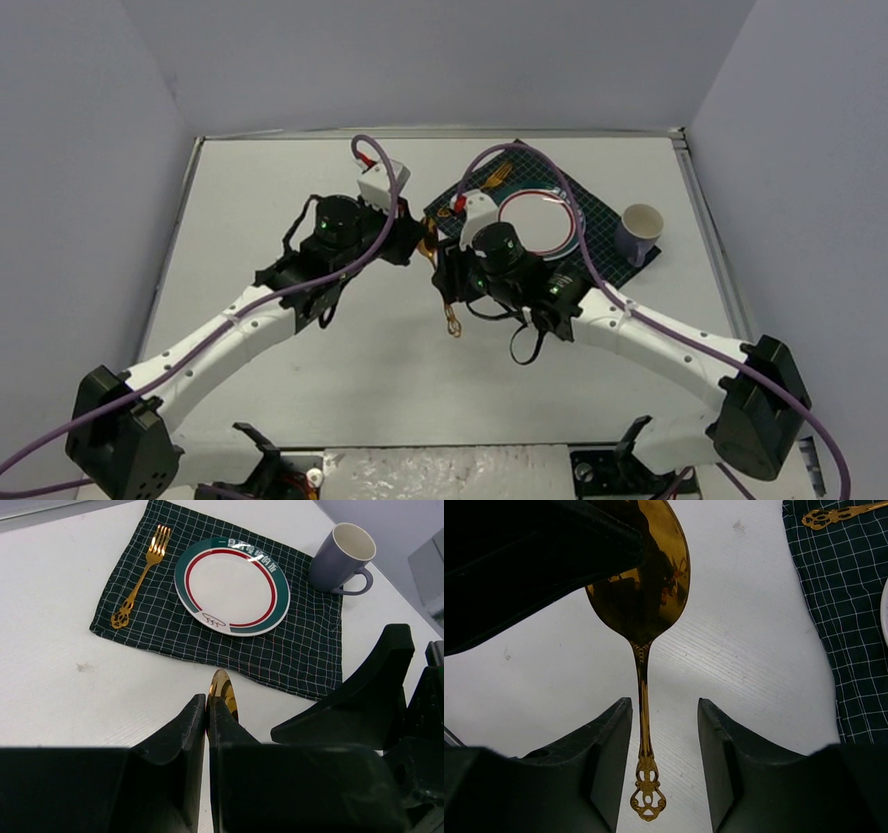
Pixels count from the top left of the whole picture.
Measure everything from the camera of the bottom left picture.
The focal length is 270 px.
Q1. Please work out how wide the grey mug at (x=342, y=559) is. Roughly is fine.
A1. 89 mm.

Q2. width check, the red-and-green-rimmed plate at (x=231, y=585) vs 440 mm: is it wider
Answer yes or no.
A2. No.

Q3. How far off is the gold fork at (x=142, y=576) from whoever took this picture? Roughly is fine.
A3. 433 mm.

